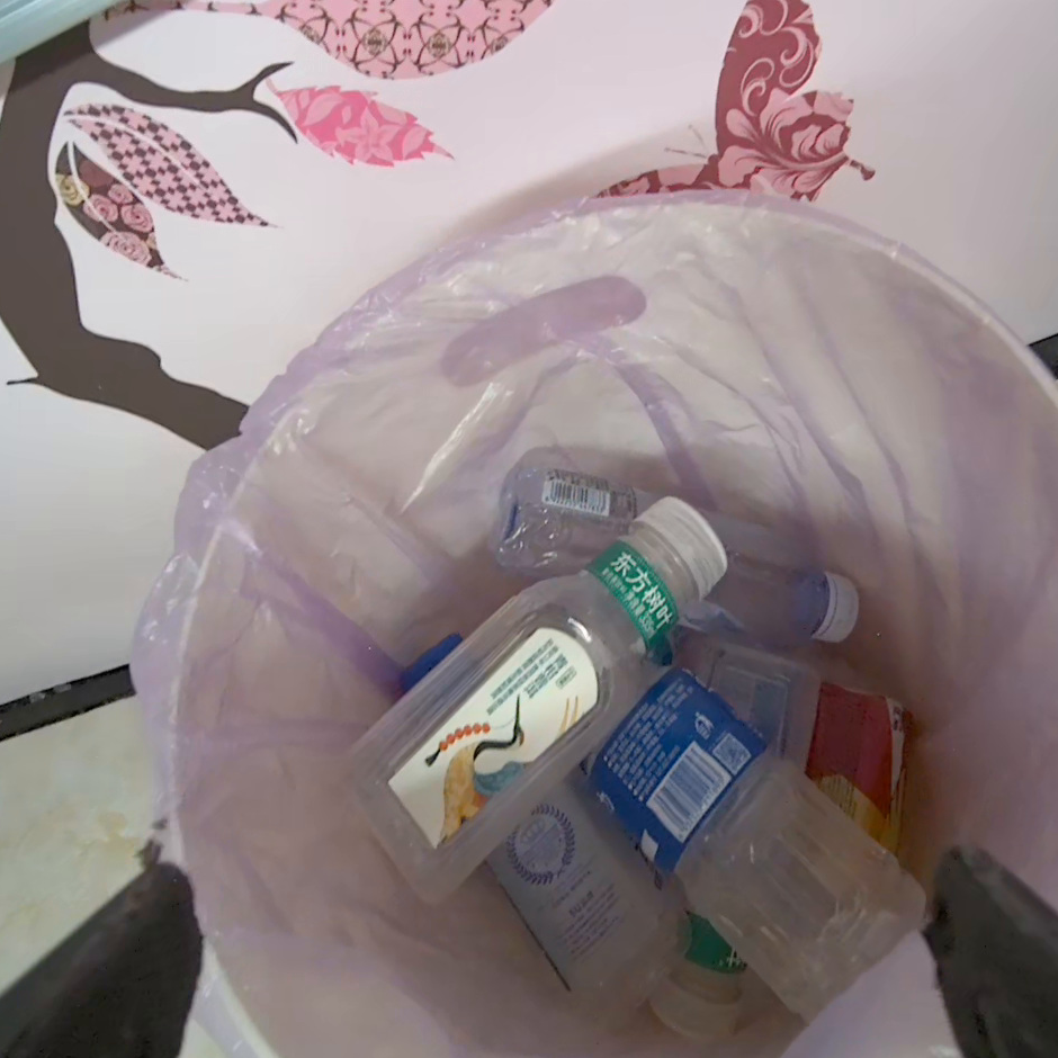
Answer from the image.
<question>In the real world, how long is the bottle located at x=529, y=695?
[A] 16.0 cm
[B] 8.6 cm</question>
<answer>A</answer>
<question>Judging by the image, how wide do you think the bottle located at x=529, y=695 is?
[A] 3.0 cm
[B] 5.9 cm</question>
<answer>B</answer>
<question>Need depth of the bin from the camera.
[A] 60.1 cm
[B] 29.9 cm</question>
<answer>B</answer>
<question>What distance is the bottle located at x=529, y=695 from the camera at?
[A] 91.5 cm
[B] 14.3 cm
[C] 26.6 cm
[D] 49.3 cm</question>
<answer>C</answer>
